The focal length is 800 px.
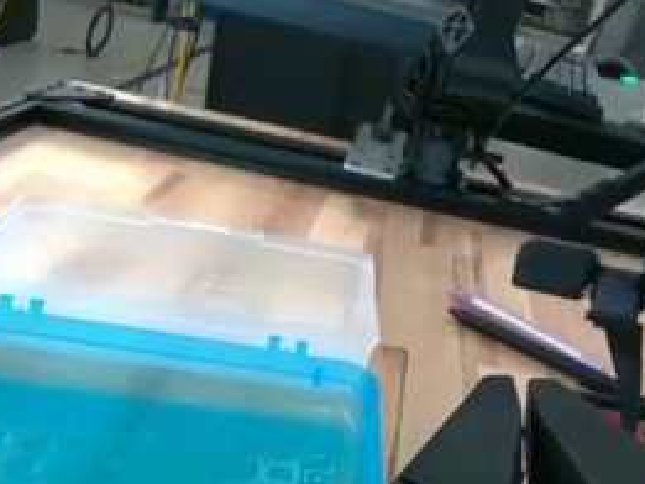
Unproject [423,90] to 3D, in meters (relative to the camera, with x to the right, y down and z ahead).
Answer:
(0.090, -0.132, 0.697)

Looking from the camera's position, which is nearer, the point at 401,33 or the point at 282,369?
the point at 282,369

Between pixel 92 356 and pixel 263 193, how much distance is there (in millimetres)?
275

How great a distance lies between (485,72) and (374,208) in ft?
0.49

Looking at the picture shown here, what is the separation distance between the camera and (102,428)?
13.38 inches

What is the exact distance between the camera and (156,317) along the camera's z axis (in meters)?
0.40

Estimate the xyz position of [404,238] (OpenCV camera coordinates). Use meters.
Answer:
(0.063, -0.003, 0.607)

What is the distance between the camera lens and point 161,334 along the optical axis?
38.2 centimetres

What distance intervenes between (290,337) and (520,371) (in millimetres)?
146

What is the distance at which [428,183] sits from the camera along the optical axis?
2.293ft

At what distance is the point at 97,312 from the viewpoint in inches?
15.48

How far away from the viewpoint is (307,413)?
1.200 ft

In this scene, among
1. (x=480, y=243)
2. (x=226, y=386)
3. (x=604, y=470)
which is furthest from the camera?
(x=480, y=243)

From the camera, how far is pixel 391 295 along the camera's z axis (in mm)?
518

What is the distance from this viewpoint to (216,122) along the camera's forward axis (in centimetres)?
75.9

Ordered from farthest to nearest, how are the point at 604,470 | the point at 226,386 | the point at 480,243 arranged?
the point at 480,243
the point at 226,386
the point at 604,470

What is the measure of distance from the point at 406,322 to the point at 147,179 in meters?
0.24

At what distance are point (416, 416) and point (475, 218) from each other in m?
0.31

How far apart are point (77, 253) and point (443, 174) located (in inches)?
13.72

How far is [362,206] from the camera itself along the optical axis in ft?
2.13

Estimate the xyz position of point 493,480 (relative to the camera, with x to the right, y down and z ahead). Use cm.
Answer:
(1.6, 2.2, 7.2)

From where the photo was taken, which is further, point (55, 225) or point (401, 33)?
point (401, 33)
